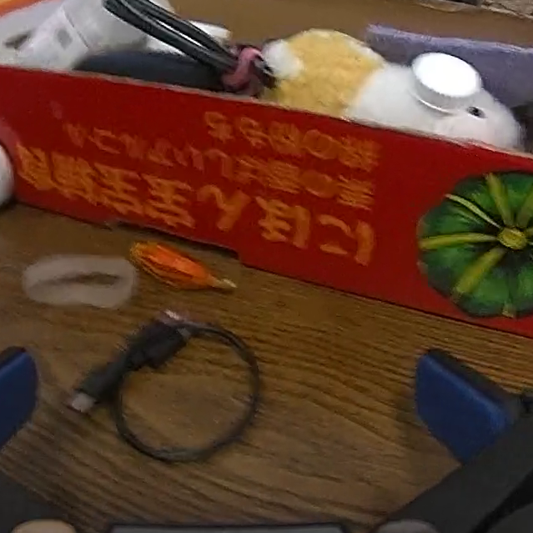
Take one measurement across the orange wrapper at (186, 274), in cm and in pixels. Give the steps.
True size ≈ 3.7 cm
Opposite edges: (132, 246), (219, 291)
Size in the image = √((219 − 132)² + (291 − 246)²) = 98 px
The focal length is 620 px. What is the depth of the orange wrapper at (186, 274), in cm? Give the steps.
Distance from the camera = focal length × true size ÷ size in the image = 620 × 3.7 ÷ 98 = 23.4 cm
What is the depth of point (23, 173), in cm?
26.3
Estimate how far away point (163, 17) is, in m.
0.271
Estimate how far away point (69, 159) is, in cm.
24.7
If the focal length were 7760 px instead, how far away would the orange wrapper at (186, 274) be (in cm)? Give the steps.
Distance from the camera = focal length × true size ÷ size in the image = 7760 × 3.7 ÷ 98 = 293.0 cm
